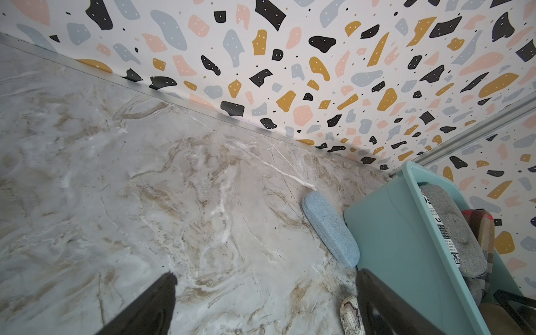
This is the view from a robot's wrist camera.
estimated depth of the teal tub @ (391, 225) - 349 mm
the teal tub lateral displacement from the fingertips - right by 236 mm
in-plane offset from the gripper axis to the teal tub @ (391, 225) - right by 236 mm, then down by 148 mm
